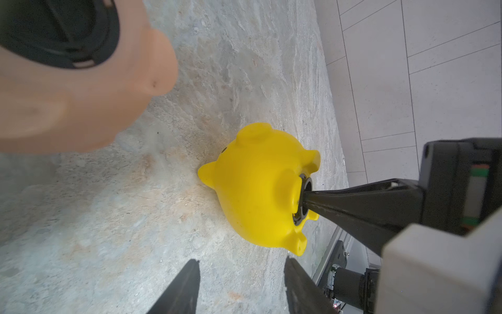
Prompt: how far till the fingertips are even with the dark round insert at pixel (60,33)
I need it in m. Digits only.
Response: 0.015

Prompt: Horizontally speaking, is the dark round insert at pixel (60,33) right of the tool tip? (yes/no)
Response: No.

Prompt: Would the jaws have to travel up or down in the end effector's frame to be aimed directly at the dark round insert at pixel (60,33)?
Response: up

